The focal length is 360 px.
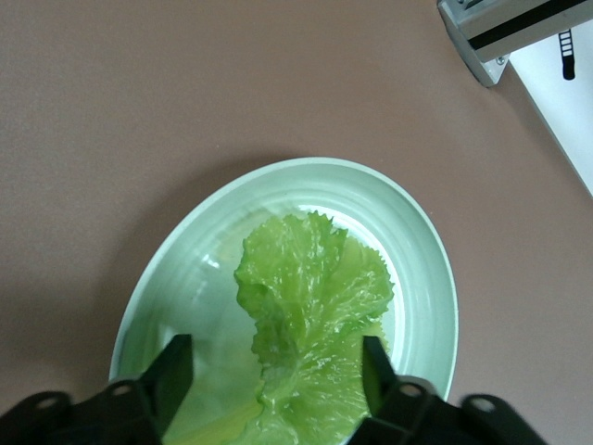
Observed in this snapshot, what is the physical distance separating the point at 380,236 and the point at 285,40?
0.120 metres

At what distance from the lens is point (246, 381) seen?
0.563 ft

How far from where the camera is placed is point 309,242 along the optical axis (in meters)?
0.178

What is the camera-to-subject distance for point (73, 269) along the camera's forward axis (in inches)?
5.60

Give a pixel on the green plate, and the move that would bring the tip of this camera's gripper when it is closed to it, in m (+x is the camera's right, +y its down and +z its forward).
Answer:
(435, 279), offset (0.094, -0.030, 0.057)

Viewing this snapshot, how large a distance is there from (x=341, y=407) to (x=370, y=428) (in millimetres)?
105

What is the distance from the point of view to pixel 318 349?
7.10 inches

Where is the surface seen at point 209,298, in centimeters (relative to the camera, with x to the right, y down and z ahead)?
(-4.0, 3.2, 16.0)

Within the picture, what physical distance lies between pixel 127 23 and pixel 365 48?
5.30 inches

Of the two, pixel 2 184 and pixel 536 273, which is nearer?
pixel 2 184

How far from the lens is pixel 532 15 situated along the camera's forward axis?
0.223 meters

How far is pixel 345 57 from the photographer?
0.212 m

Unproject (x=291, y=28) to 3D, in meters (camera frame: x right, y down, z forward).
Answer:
(-0.004, -0.107, 0.193)

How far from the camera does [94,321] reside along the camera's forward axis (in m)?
0.146

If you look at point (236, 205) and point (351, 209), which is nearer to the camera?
point (236, 205)

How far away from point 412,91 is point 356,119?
2.19 inches

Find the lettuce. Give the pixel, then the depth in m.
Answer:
[315,297], 0.180 m

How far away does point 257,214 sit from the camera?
16.8 centimetres
